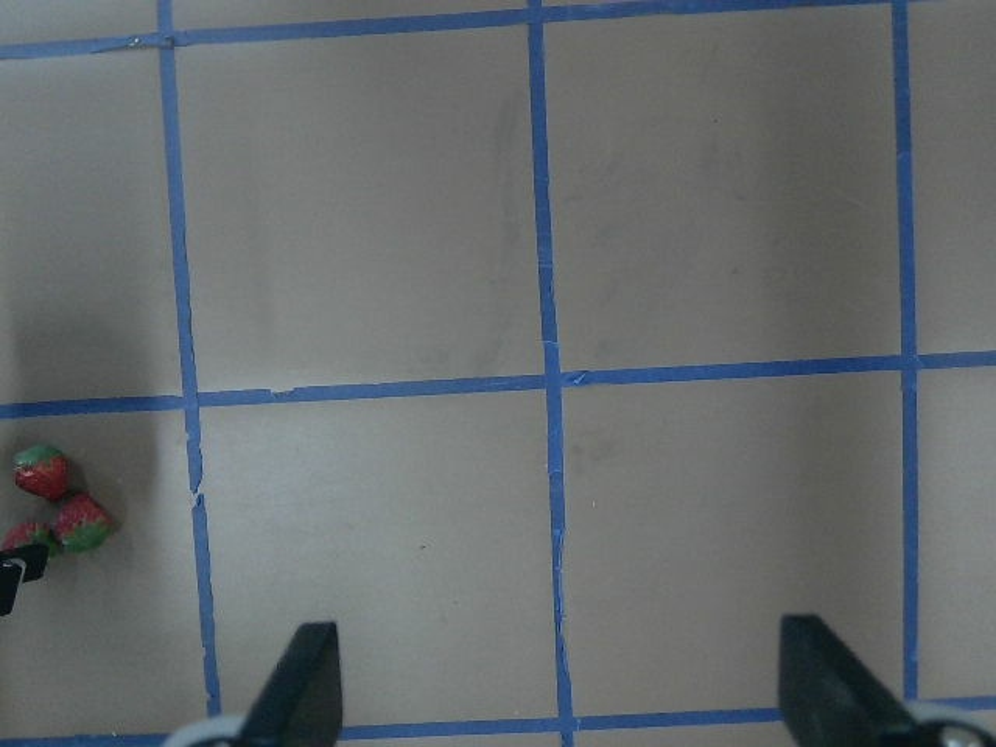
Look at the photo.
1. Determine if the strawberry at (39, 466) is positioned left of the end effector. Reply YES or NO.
YES
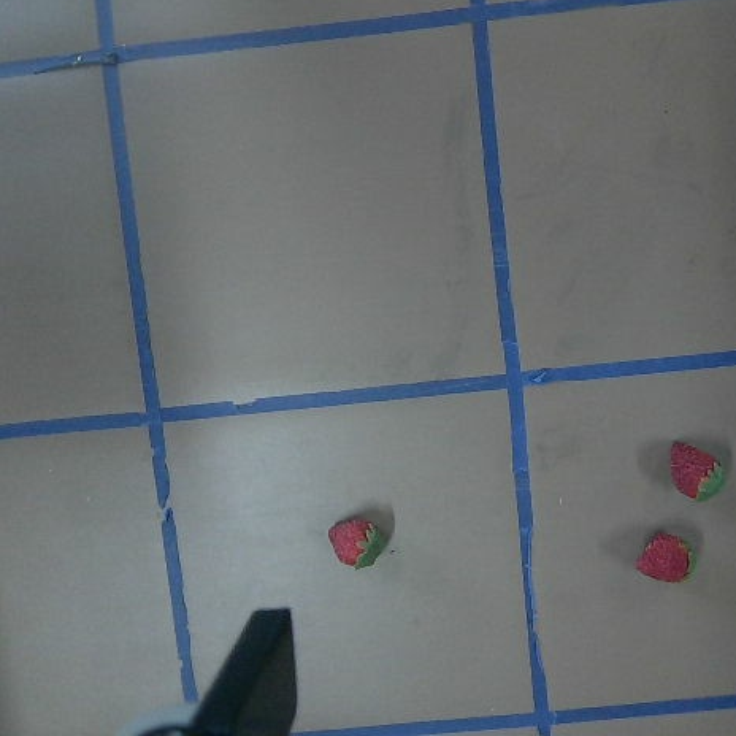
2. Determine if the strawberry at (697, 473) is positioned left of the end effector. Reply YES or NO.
NO
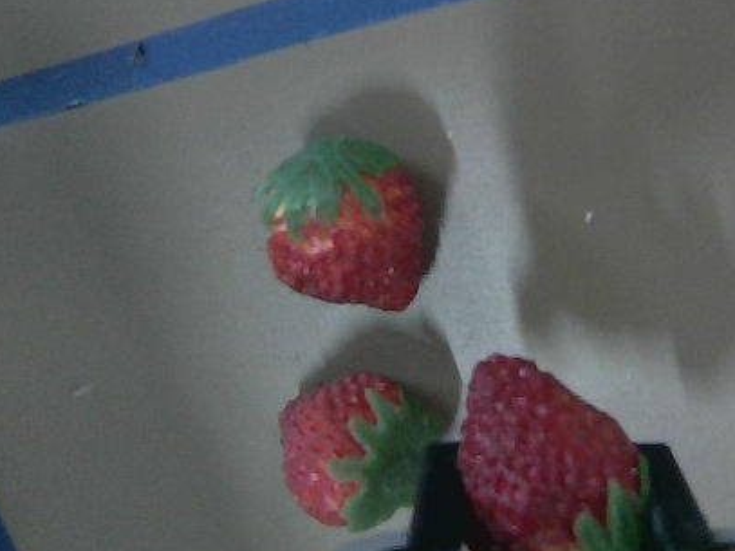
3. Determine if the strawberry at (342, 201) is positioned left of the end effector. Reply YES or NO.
YES
